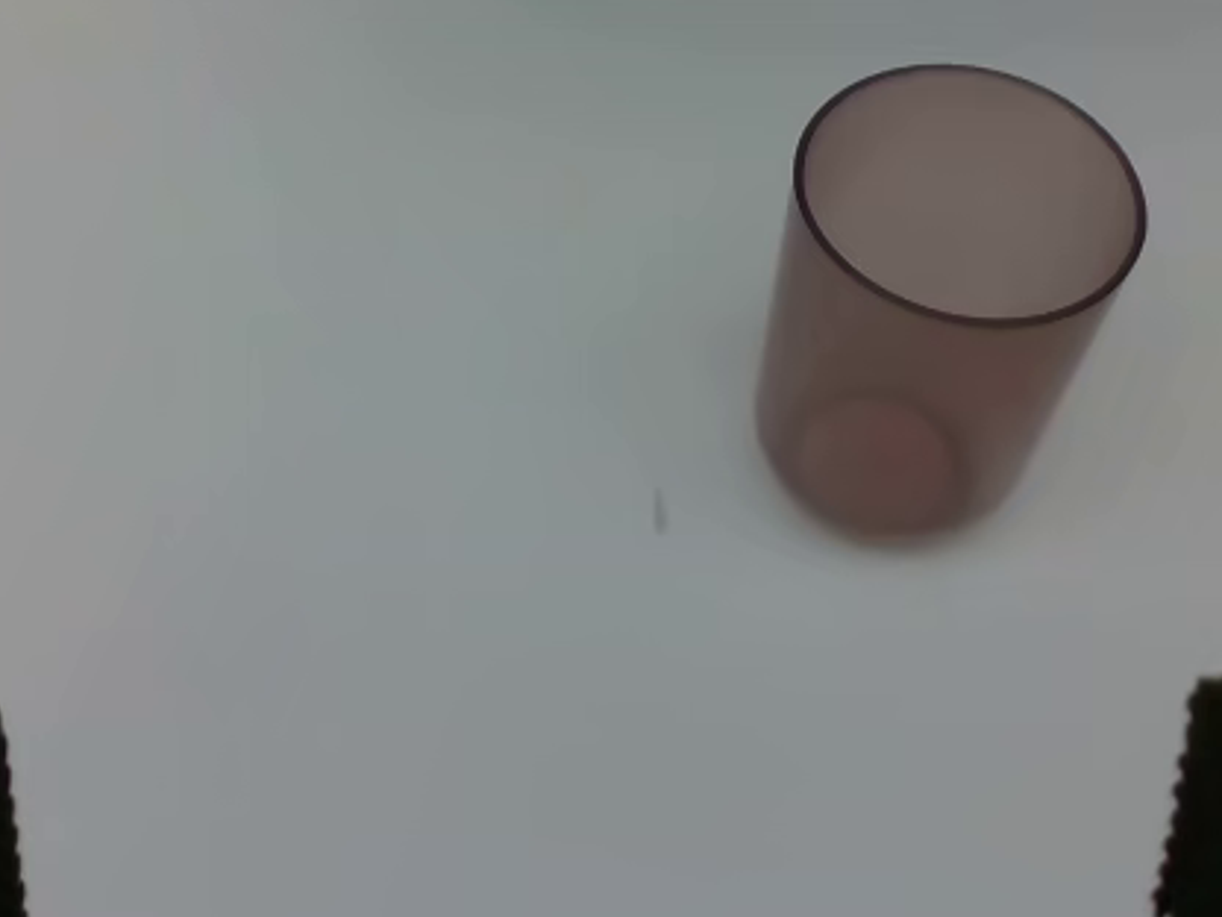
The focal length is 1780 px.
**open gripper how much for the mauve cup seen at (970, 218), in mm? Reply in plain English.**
For the mauve cup seen at (970, 218), the width is 62 millimeters.

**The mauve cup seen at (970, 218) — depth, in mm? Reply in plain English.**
The mauve cup seen at (970, 218) has a depth from the camera of 389 millimeters.

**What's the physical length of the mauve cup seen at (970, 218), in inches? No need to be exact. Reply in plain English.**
At full length, the mauve cup seen at (970, 218) measures close to 4 inches.

